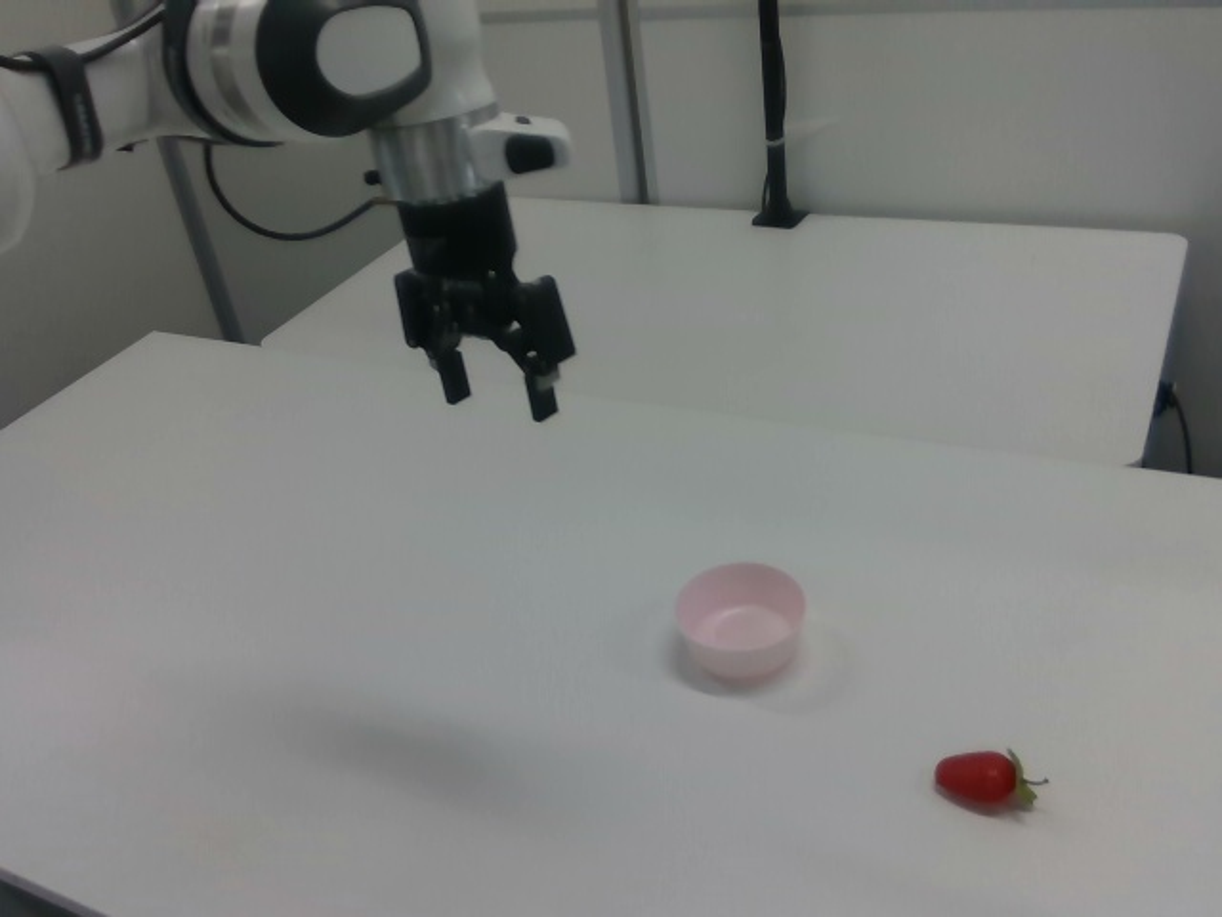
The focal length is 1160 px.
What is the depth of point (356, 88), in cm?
65.9
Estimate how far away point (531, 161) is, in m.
0.76
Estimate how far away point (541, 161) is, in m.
0.76
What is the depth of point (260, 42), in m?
0.64
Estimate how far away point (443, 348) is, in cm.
86.2
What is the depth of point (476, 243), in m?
0.77
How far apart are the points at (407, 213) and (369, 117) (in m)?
0.10
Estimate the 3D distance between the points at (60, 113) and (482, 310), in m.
0.28
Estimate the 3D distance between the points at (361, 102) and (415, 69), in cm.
4.3
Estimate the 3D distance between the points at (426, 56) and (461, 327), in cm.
20.0
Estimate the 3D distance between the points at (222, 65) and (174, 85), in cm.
5.8
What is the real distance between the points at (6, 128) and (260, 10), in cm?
16.2
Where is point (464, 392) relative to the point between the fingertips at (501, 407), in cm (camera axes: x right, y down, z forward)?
-3.1, -1.3, 2.8
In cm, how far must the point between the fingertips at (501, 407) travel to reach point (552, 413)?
5.0
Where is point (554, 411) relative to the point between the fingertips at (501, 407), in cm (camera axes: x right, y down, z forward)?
4.1, 0.4, -2.8
